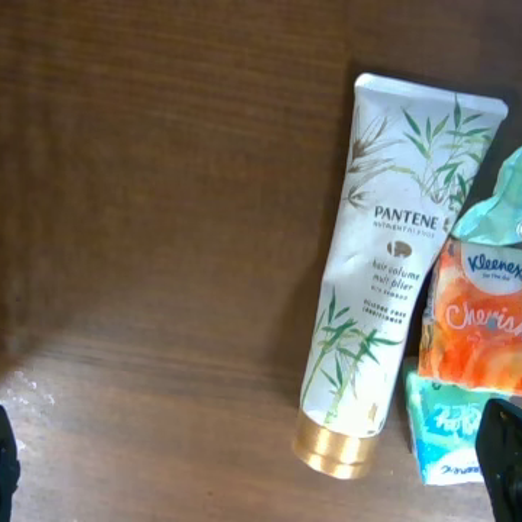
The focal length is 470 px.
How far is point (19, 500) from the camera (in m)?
0.355
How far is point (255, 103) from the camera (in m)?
0.262
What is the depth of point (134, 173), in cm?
28.0
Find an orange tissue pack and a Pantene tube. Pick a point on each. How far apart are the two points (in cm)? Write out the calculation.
Orange tissue pack: at (487, 283), depth ≈ 23.8 cm
Pantene tube: at (424, 128), depth ≈ 23.4 cm
Gap across the image ≈ 8.5 cm
Depth gap = 23.8 − 23.4 = 0.4 cm
Distance = √(gap across the image² + depth gap²) = √(8.5² + 0.4²) = 8.5 cm
